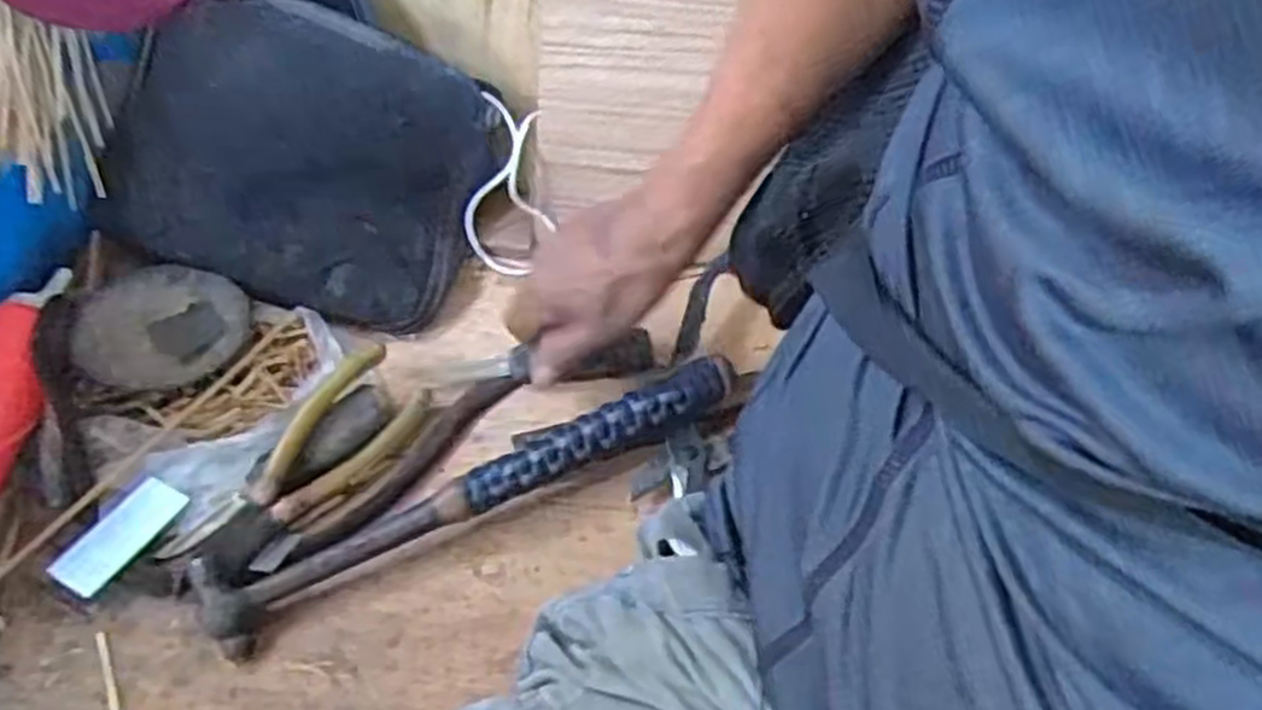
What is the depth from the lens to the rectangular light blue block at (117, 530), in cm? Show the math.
Edge pixels: (64, 588), (173, 486)
True span parallel to the image plane ≈ 7.8 cm
Apparent span = √((173 - 64)² + (588 - 486)²) = 149 px
Focal length ≈ 930 px
Distance = focal length · true span / apparent span = 930 · 7.8 / 149 = 48.7 cm
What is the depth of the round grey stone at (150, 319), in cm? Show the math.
Edge pixels: (71, 329), (251, 329)
True span parallel to the image plane ≈ 10.9 cm
Apparent span = 251 - 71 = 180 px
Distance = focal length · true span / apparent span = 930 · 10.9 / 180 = 56.3 cm
